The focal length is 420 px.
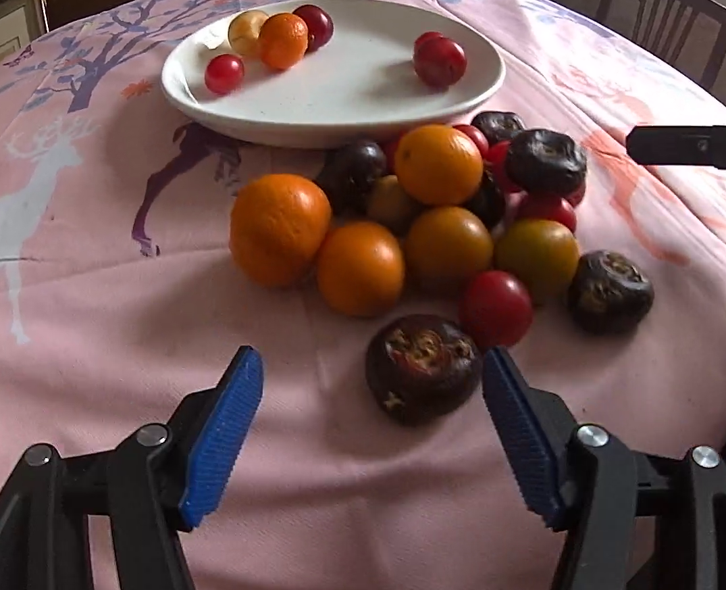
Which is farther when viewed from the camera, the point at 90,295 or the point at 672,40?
the point at 672,40

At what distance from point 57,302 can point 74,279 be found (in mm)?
17

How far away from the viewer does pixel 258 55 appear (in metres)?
0.299

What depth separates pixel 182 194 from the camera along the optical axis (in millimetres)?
219

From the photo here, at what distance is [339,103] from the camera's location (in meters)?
0.264

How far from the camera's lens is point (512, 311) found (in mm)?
146

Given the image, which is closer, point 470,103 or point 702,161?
point 702,161

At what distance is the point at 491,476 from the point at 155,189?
0.749 ft

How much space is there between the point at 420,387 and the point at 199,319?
0.325ft

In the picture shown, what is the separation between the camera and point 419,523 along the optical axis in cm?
11.7

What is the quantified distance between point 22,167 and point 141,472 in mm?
309

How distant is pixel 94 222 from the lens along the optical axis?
206 millimetres

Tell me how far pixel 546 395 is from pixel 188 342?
0.137 m

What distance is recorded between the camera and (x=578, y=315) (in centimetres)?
15.9

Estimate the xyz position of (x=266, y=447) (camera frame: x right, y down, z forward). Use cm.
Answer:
(-3.4, 5.4, 13.7)

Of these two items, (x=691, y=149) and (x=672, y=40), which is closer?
(x=691, y=149)

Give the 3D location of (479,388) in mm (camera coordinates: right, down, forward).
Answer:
(43, 36, 149)

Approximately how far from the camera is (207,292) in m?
0.179

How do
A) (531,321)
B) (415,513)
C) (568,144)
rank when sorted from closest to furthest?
1. (415,513)
2. (531,321)
3. (568,144)

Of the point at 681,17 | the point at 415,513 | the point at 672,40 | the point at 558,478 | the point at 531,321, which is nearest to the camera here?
the point at 558,478

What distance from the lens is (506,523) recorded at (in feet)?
0.377

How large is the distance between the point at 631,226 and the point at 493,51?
17.4cm

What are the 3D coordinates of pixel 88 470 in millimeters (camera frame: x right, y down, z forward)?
(-58, 39, 69)
